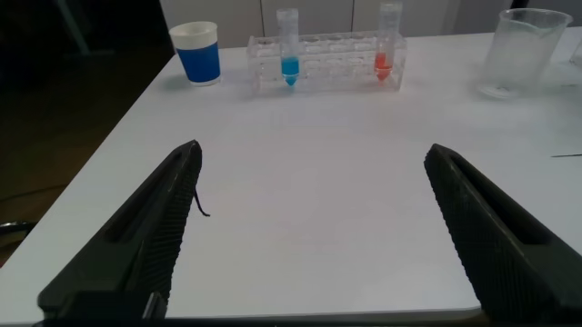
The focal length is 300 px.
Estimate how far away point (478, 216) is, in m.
0.08
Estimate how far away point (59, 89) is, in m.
2.41
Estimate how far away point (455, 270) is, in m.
0.23
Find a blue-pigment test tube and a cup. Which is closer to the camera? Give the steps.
Blue-pigment test tube: at (287, 14), depth ≈ 41.3 cm
Cup: at (195, 36), depth ≈ 45.7 cm
Comparison: 41.3 < 45.7
Closer: blue-pigment test tube
